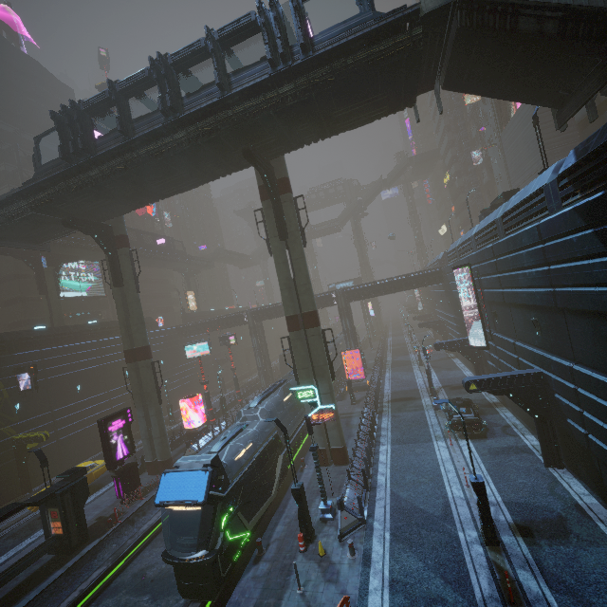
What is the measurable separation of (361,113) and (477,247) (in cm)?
1323

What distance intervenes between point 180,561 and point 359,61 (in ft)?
72.2

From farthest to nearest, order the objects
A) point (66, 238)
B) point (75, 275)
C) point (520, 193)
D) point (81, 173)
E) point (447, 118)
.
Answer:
point (447, 118), point (75, 275), point (66, 238), point (81, 173), point (520, 193)

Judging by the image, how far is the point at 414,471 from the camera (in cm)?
1739

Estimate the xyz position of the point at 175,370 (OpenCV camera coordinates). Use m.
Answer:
(-19.23, 10.08, 45.75)

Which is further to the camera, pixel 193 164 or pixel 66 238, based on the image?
pixel 66 238

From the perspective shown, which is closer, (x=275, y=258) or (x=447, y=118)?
(x=275, y=258)

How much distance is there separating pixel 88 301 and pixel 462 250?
167 feet

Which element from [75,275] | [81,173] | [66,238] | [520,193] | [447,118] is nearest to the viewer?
[520,193]

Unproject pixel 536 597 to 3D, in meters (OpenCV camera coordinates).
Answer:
(7.35, 9.26, 9.58)

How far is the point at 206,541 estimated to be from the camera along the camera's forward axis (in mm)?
12141

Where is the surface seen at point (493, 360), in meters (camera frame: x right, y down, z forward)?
(14.59, 4.40, 23.28)

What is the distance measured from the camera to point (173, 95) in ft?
50.1

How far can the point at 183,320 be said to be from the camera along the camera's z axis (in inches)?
2082

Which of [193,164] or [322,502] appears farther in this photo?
[193,164]

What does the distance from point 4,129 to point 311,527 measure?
6008 cm

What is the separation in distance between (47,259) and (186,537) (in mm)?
37000

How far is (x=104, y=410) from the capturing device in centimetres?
3416

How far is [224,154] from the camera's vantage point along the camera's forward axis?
1761 centimetres

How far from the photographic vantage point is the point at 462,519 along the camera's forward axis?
43.5 feet

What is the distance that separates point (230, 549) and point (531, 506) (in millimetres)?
13212

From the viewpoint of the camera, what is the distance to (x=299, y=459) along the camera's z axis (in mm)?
23859

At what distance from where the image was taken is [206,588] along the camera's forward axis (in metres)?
12.1
